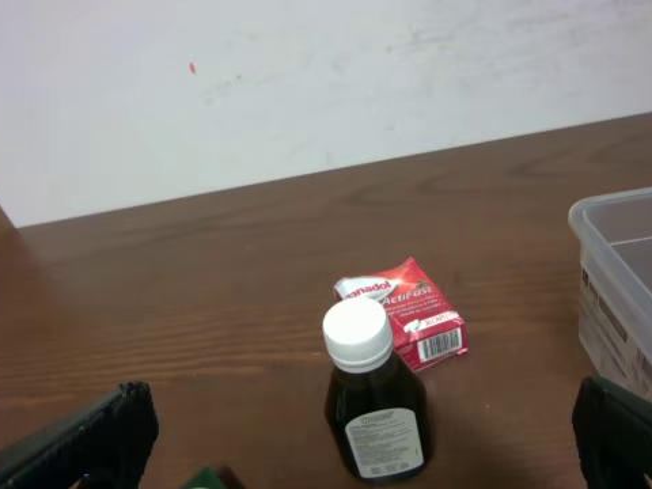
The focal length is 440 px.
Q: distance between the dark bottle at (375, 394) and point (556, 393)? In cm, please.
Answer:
It comes to 13 cm.
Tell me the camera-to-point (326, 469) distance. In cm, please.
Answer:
Around 26 cm.
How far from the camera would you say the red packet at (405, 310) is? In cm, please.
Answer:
It's 30 cm away.
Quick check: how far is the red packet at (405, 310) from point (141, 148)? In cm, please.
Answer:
Roughly 48 cm in a straight line.
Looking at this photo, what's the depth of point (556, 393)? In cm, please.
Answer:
26 cm from the camera.
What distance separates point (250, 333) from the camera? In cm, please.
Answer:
That's 38 cm.
